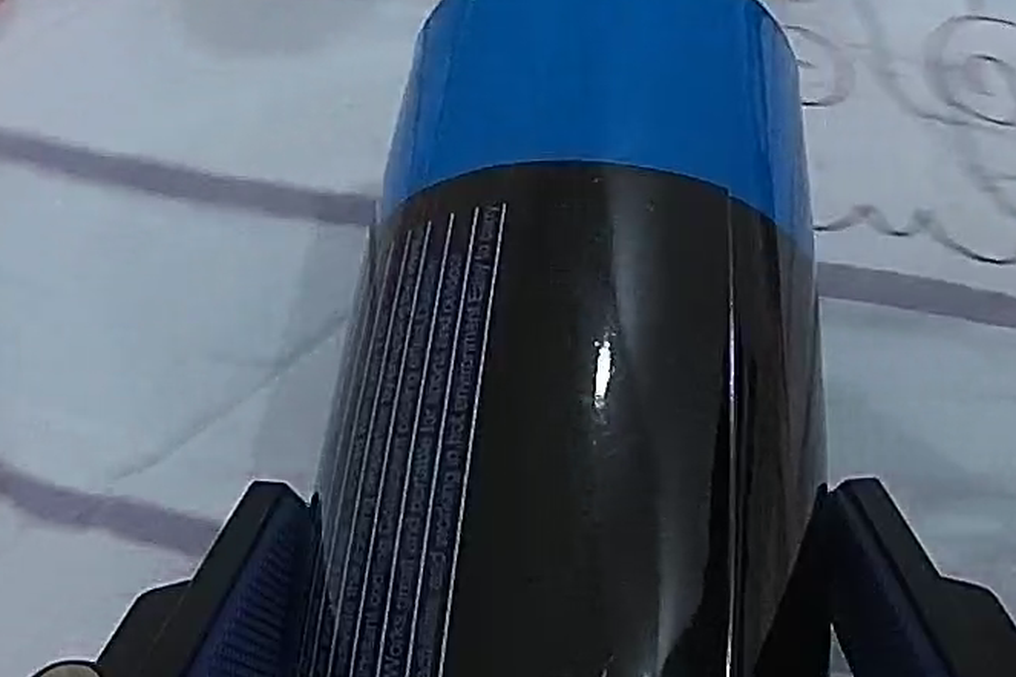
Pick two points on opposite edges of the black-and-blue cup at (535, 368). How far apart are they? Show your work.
True size ~ 5.7 cm
Endpoints: (345, 351), (824, 396)
Apparent size = sqrt((824 - 345)**2 + (396 - 351)**2) = 481 px
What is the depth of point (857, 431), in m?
0.16
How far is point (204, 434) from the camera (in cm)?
15.6
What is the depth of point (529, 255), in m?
0.10
